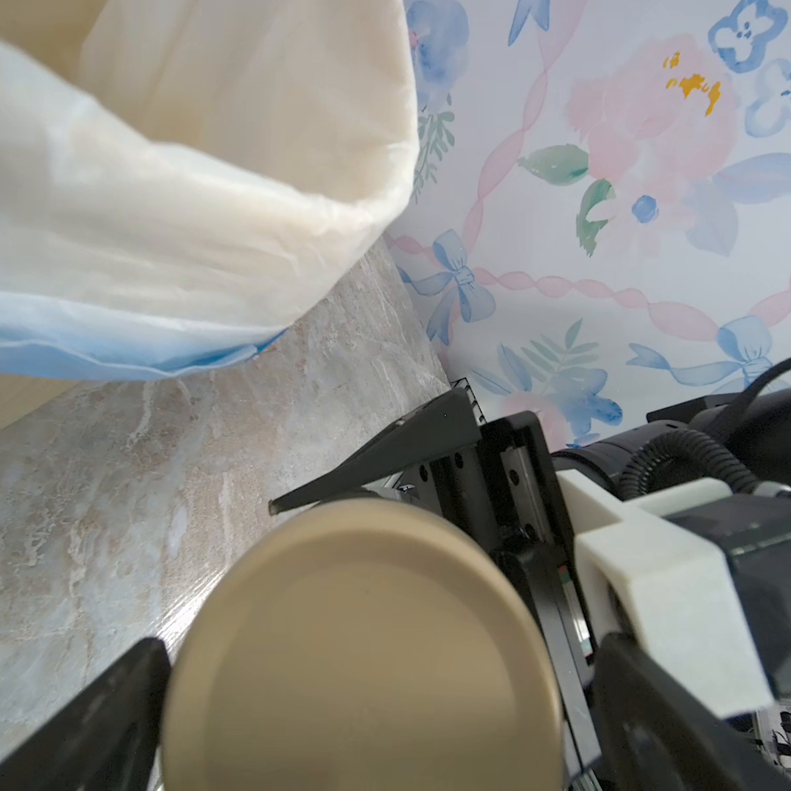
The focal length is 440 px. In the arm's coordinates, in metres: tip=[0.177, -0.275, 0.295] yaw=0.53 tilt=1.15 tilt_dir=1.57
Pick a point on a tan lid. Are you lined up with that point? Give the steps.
Tan lid: at (362, 671)
Where the gripper would land if lowered vertically: (383, 653)
Gap right in the picture ~ -0.011 m
Gap up in the picture ~ -0.001 m
Picture right, in the arm's axes = (cos(yaw), sin(yaw)) = (cos(0.53), sin(0.53)) = (0.863, 0.506)
Picture up, in the arm's axes = (-sin(yaw), cos(yaw)) = (-0.506, 0.863)
Move = gap right * picture right + gap up * picture up = -0.011 * (0.863, 0.506) + (-0.001) * (-0.506, 0.863) = (-0.009, -0.006) m
New position = tip + move = (0.177, -0.275) + (-0.009, -0.006) = (0.168, -0.281) m
Distance to move = sqrt((-0.009)**2 + (-0.006)**2) = 0.011 m
Lined up (within 0.02 m)? 0.011 < 0.02, so yes
